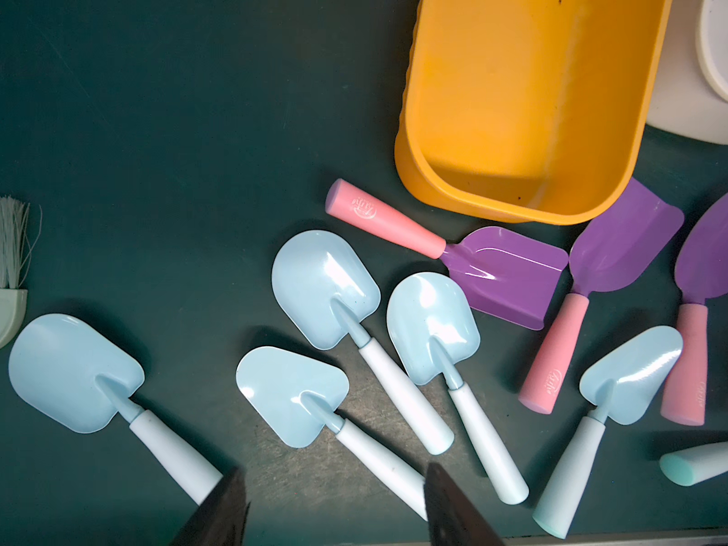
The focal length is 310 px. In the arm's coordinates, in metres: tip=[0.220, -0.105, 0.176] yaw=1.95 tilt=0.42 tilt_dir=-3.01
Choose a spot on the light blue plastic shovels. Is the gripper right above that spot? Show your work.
Light blue plastic shovels: at (325, 288)
Going straight down, the gripper lands at: (315, 339)
Error right in the image ≈ 0.008 m
Error up in the image ≈ 0.040 m
Image right, in the arm's axes = (cos(yaw), sin(yaw)) = (cos(1.95), sin(1.95)) = (-0.370, 0.929)
Image up, in the arm's axes = (-sin(yaw), cos(yaw)) = (-0.929, -0.370)
Move = error right × image right + error up × image up = 0.008 × (-0.370, 0.929) + 0.040 × (-0.929, -0.370) = (-0.040, -0.007) m
Target = tip + move = (0.220, -0.105) + (-0.040, -0.007) = (0.180, -0.112) m
Distance to move = √((-0.040)² + (-0.007)²) = 0.041 m
Lined up (within 0.02 m)? 0.041 ≥ 0.02, so no
